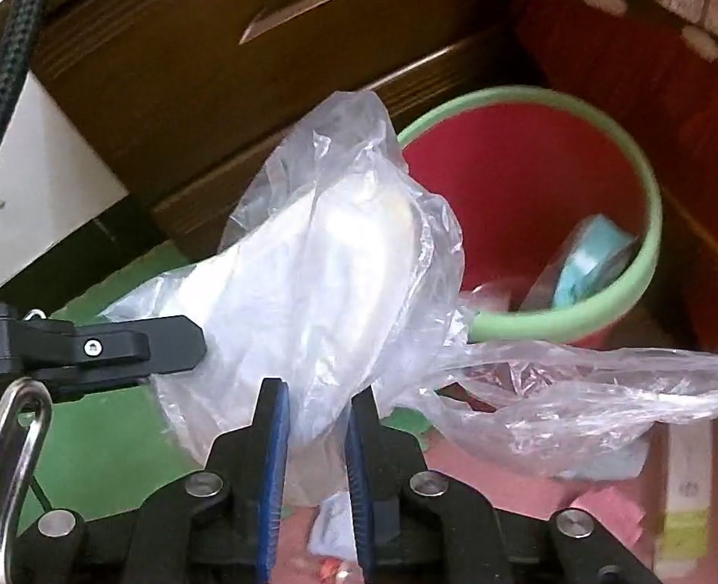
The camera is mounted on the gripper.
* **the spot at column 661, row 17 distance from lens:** 10 in
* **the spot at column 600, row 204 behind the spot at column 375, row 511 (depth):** 13 in
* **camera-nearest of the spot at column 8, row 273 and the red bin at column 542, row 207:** The red bin at column 542, row 207
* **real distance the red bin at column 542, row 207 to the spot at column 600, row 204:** 3 in
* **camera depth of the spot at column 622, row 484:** 16 in
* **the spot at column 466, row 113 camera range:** 16 in
